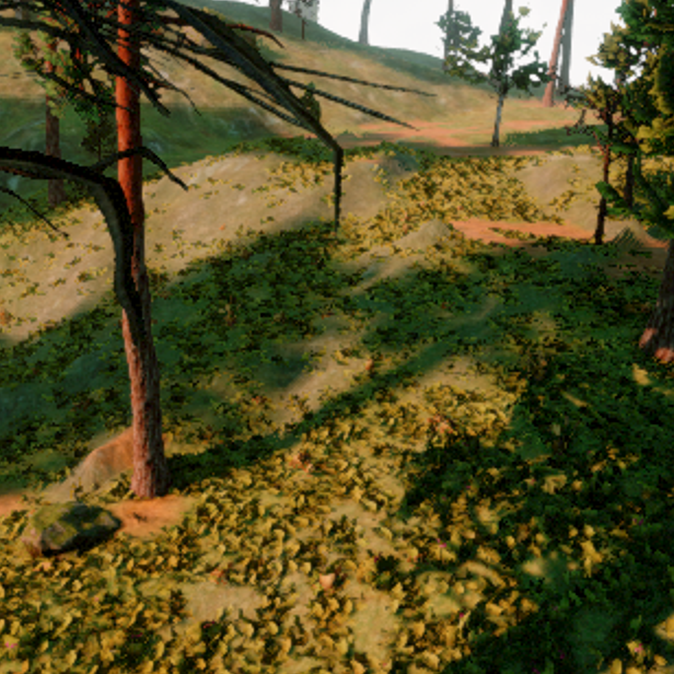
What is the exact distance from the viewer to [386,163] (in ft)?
108

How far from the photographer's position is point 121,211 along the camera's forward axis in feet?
11.2

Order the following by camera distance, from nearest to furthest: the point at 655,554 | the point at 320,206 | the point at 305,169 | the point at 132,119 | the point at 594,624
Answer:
1. the point at 594,624
2. the point at 655,554
3. the point at 132,119
4. the point at 320,206
5. the point at 305,169

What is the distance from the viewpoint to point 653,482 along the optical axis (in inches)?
492

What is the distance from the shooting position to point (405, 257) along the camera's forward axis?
23.3 m

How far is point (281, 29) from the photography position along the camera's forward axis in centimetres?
6948

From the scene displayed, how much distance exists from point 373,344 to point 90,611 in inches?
398

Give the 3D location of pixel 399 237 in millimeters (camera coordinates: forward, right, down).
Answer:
(25940, 2374, -3642)

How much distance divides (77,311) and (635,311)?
2023cm

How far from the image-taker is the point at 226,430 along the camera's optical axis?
1860 cm

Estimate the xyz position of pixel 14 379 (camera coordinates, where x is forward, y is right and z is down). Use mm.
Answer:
(21807, -9715, 1333)

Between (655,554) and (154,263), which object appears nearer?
(655,554)

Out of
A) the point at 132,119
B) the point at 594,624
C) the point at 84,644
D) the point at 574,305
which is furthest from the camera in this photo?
the point at 574,305

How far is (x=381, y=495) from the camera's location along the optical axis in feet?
46.1

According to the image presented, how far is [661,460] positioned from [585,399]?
2410 mm

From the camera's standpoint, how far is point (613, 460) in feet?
42.9

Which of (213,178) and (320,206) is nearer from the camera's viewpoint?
(320,206)

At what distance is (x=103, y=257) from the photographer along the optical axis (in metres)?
29.6

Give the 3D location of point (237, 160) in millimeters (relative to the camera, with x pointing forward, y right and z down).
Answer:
(33575, -4567, -8213)

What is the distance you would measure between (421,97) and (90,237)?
38.7m

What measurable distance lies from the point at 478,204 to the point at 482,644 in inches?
889

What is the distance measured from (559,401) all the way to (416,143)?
29.7m

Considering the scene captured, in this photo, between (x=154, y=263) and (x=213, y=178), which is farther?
(x=213, y=178)
